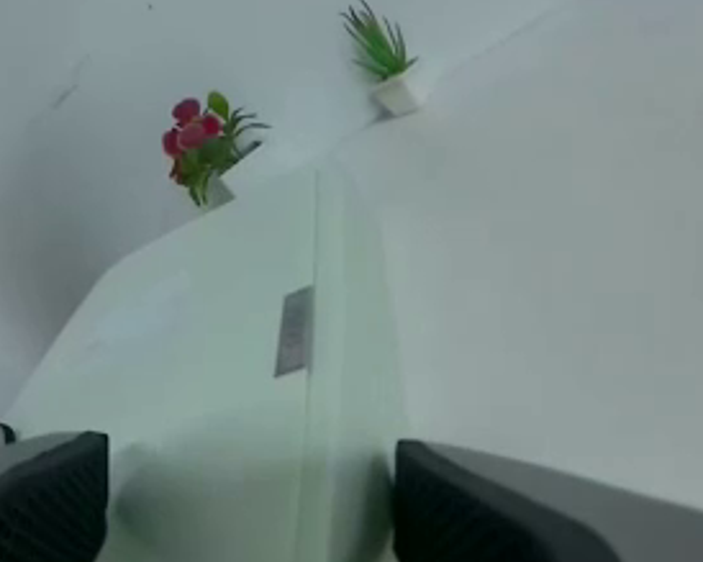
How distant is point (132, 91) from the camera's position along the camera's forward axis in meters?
0.413

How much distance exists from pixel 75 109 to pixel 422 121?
0.456 metres

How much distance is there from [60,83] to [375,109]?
43.2 centimetres

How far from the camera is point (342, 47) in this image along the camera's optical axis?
42.0 cm

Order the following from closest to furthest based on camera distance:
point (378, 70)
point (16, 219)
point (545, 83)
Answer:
1. point (545, 83)
2. point (378, 70)
3. point (16, 219)

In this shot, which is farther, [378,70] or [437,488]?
[378,70]

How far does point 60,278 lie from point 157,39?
1.480 feet

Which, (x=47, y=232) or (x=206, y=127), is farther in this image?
(x=47, y=232)

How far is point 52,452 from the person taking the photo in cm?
6.3

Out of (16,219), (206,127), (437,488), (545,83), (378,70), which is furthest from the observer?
(16,219)

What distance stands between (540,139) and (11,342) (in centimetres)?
97.7

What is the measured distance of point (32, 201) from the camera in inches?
18.69

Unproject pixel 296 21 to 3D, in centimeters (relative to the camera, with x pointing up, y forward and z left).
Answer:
(30.4, 39.7, 5.1)

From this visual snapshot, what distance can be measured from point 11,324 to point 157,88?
2.008 ft

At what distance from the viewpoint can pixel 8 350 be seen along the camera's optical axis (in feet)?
2.133

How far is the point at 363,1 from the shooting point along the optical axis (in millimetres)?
393

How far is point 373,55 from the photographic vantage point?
0.408 metres

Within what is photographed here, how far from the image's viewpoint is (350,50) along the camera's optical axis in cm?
42.3

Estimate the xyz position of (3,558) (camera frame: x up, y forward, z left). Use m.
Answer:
(-0.049, 0.040, 0.053)

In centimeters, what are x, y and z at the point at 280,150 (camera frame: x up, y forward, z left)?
(16.6, 46.9, 8.5)

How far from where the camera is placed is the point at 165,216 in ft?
1.697

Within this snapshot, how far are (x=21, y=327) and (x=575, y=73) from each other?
0.972 m
